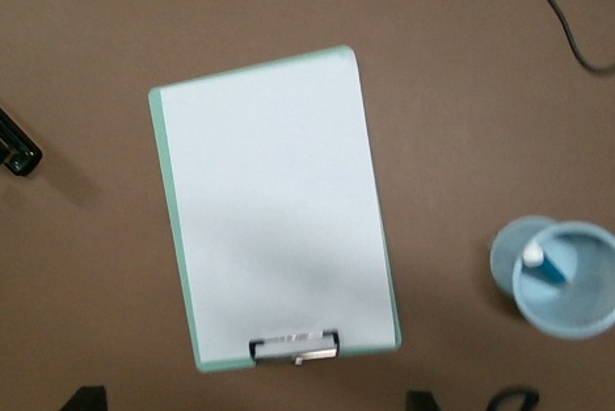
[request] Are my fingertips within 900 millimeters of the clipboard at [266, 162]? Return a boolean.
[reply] True
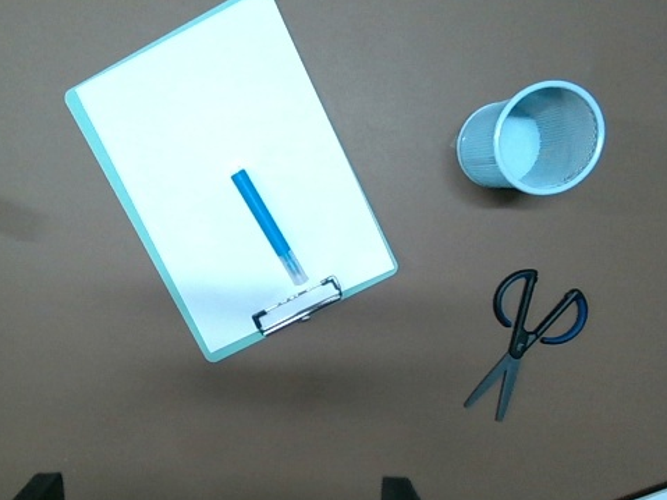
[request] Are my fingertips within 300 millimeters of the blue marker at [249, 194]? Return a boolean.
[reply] False
